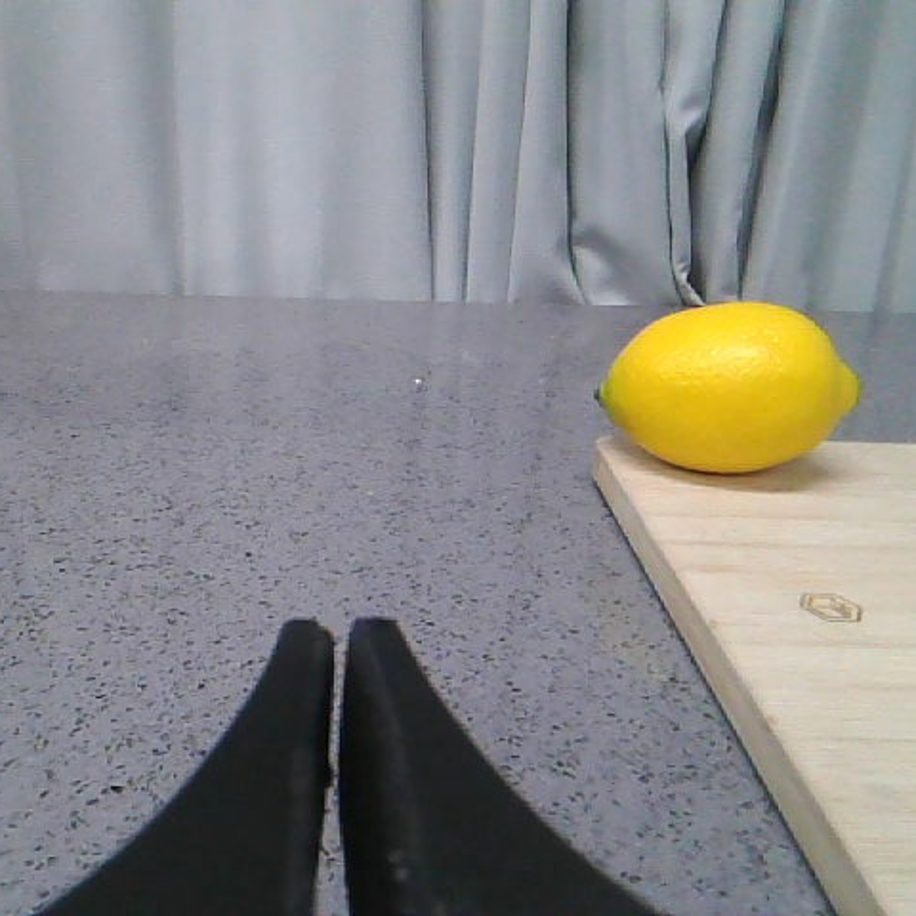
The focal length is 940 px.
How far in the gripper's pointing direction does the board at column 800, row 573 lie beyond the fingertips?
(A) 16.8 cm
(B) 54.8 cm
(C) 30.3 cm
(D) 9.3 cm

(A) 16.8 cm

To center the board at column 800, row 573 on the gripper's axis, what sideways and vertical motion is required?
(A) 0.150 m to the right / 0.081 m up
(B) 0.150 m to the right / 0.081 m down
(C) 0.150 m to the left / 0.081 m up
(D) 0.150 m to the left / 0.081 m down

(B) 0.150 m to the right / 0.081 m down

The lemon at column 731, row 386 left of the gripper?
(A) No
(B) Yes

(A) No

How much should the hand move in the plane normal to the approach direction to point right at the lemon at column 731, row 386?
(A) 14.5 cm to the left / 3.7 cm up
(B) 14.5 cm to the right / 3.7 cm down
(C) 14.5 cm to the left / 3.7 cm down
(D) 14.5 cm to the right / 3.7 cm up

(B) 14.5 cm to the right / 3.7 cm down

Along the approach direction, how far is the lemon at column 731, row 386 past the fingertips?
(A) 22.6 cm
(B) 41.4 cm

(A) 22.6 cm

